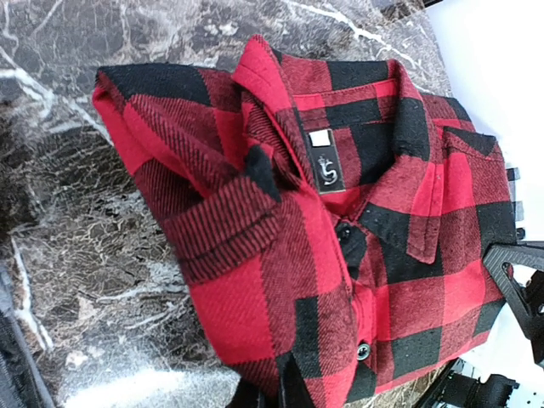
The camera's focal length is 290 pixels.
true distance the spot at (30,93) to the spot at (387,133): 220mm.
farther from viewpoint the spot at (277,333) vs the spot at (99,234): The spot at (99,234).
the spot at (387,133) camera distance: 165mm.
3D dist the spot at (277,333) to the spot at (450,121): 191mm.
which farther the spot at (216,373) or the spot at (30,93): The spot at (216,373).
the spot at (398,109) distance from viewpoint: 157mm.
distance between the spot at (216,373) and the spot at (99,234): 129mm.
